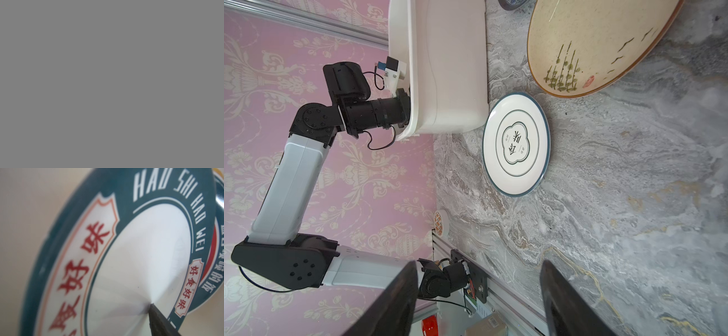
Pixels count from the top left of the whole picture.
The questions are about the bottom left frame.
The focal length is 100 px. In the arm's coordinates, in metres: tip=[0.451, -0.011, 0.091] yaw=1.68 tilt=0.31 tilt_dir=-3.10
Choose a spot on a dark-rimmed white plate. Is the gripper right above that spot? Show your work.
Dark-rimmed white plate: at (138, 258)
Where the gripper would land: (118, 309)
Error right in the picture ≈ 0.015 m
Error up in the picture ≈ 0.050 m
Picture right, in the arm's axes = (cos(yaw), sin(yaw)) = (cos(1.68), sin(1.68)) = (-0.109, 0.994)
Picture up, in the arm's axes = (-sin(yaw), cos(yaw)) = (-0.994, -0.109)
Move = error right * picture right + error up * picture up = 0.015 * (-0.109, 0.994) + 0.050 * (-0.994, -0.109) = (-0.051, 0.009) m
Target = tip + move = (0.451, -0.011) + (-0.051, 0.009) = (0.400, -0.002) m
Length of the move = sqrt((-0.051)^2 + 0.009^2) = 0.052 m
Lined up (within 0.02 m)? 0.052 >= 0.02, so no
